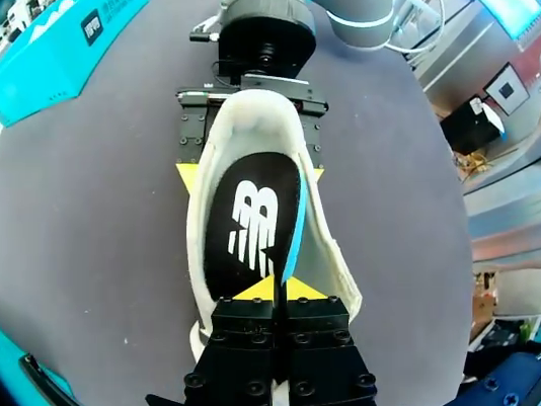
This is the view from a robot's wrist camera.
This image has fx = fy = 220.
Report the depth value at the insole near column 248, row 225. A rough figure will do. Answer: 5 inches
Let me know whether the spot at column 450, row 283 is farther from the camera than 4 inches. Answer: Yes
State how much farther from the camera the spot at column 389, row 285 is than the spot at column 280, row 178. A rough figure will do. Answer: 3 inches
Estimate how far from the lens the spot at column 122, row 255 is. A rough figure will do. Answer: 7 inches
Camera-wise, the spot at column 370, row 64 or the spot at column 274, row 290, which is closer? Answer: The spot at column 274, row 290
